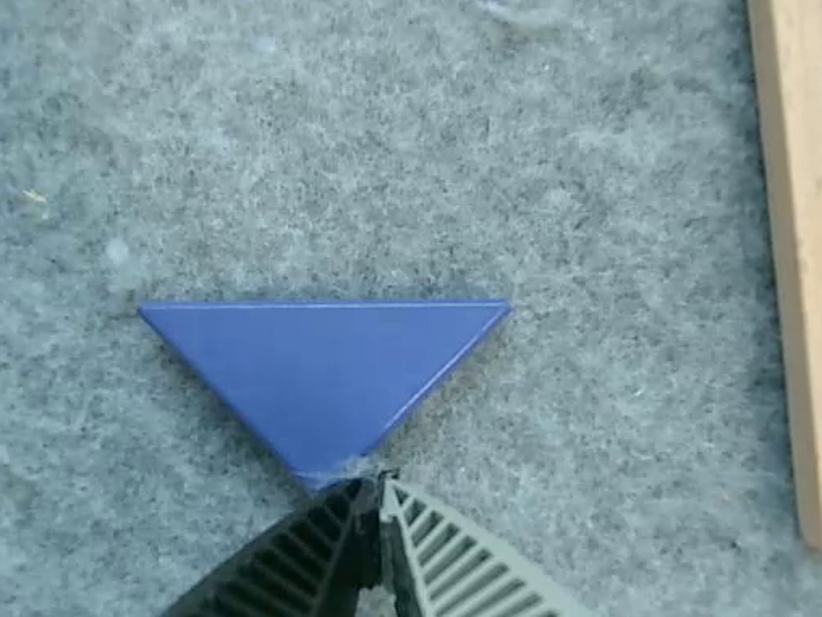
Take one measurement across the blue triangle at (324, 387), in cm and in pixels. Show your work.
Actual span ~ 3.0 cm
Edge pixels: (324, 302), (326, 481)
Span in pixels = sqrt((326 - 324)**2 + (481 - 302)**2) = 179 px
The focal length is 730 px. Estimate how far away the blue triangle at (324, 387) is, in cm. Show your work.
Distance = focal length * actual span / span in pixels = 730 * 3.0 / 179 = 12.2 cm
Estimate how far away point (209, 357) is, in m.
0.123
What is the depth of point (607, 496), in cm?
12.4
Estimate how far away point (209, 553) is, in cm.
12.7
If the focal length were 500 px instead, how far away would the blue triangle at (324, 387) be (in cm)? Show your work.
Distance = focal length * actual span / span in pixels = 500 * 3.0 / 179 = 8.4 cm
